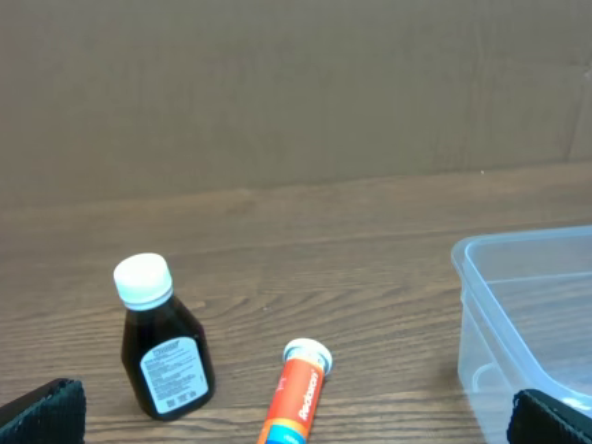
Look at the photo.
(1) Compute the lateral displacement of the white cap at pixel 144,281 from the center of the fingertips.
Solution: Approximately 85 millimeters left.
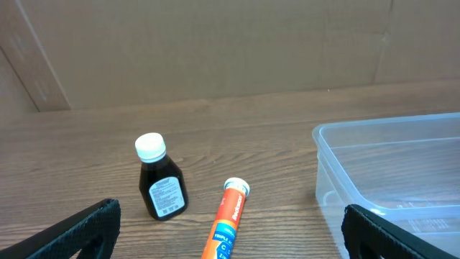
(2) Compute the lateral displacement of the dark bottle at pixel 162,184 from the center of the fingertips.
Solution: Approximately 78 millimeters left.
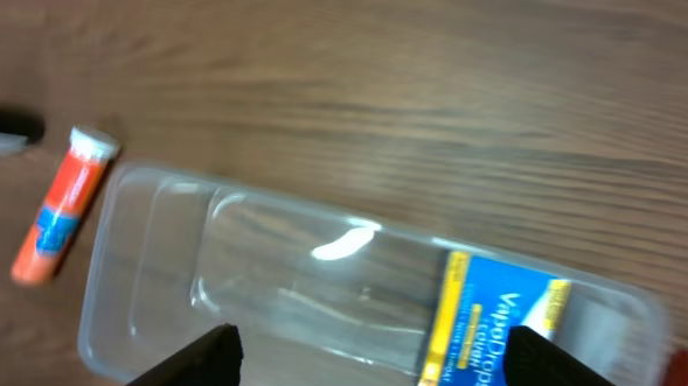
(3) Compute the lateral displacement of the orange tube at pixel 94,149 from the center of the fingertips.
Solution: Approximately 221 millimeters left.
